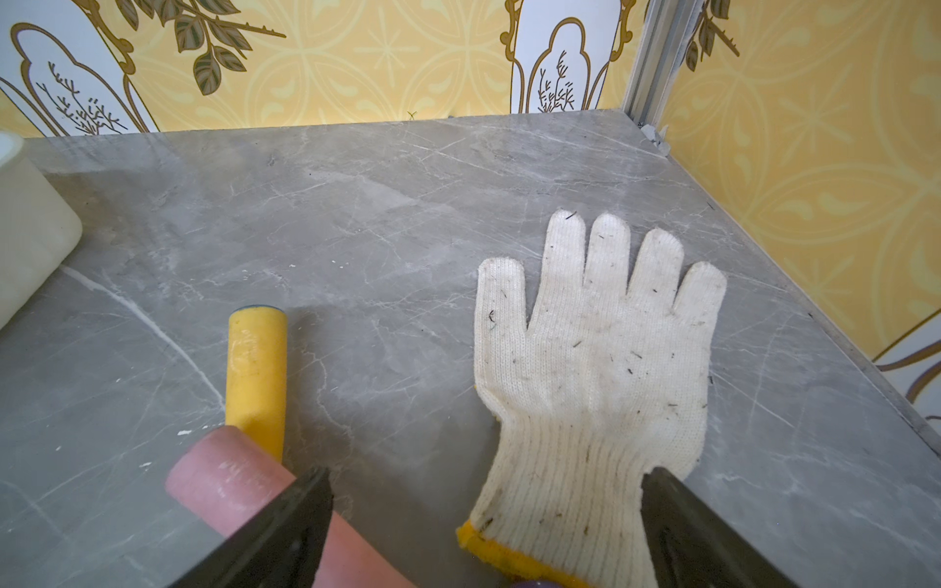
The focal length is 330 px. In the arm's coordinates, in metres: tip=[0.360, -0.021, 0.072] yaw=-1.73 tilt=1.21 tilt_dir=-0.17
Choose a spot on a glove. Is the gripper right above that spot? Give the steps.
Glove: at (590, 366)
Spot straight below the gripper: (475, 520)
Gap right in the picture ≈ 0.063 m
Gap up in the picture ≈ 0.070 m
Picture right, in the arm's axes = (cos(yaw), sin(yaw)) = (cos(-1.73), sin(-1.73)) = (-0.159, -0.987)
Picture up, in the arm's axes = (-sin(yaw), cos(yaw)) = (0.987, -0.159)
Move = gap right × picture right + gap up × picture up = 0.063 × (-0.159, -0.987) + 0.070 × (0.987, -0.159) = (0.059, -0.073) m
Target = tip + move = (0.360, -0.021) + (0.059, -0.073) = (0.419, -0.094) m
Distance to move = √(0.059² + (-0.073)²) = 0.094 m
Lined up (within 0.02 m)? 0.094 ≥ 0.02, so no
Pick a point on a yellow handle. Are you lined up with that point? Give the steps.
Yellow handle: at (257, 366)
Spot straight below the gripper: (475, 520)
Gap right in the picture ≈ -0.102 m
Gap up in the picture ≈ 0.053 m
Picture right, in the arm's axes = (cos(yaw), sin(yaw)) = (cos(-1.73), sin(-1.73)) = (-0.159, -0.987)
Picture up, in the arm's axes = (-sin(yaw), cos(yaw)) = (0.987, -0.159)
Move = gap right × picture right + gap up × picture up = -0.102 × (-0.159, -0.987) + 0.053 × (0.987, -0.159) = (0.069, 0.092) m
Target = tip + move = (0.360, -0.021) + (0.069, 0.092) = (0.429, 0.071) m
Distance to move = √(0.069² + 0.092²) = 0.115 m
Lined up (within 0.02 m)? 0.115 ≥ 0.02, so no
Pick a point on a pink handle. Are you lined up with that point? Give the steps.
Pink handle: at (229, 478)
Spot straight below the gripper: (475, 520)
Gap right in the picture ≈ -0.085 m
Gap up in the picture ≈ 0.006 m
Picture right, in the arm's axes = (cos(yaw), sin(yaw)) = (cos(-1.73), sin(-1.73)) = (-0.159, -0.987)
Picture up, in the arm's axes = (-sin(yaw), cos(yaw)) = (0.987, -0.159)
Move = gap right × picture right + gap up × picture up = -0.085 × (-0.159, -0.987) + 0.006 × (0.987, -0.159) = (0.019, 0.083) m
Target = tip + move = (0.360, -0.021) + (0.019, 0.083) = (0.379, 0.062) m
Distance to move = √(0.019² + 0.083²) = 0.085 m
Lined up (within 0.02 m)? 0.085 ≥ 0.02, so no
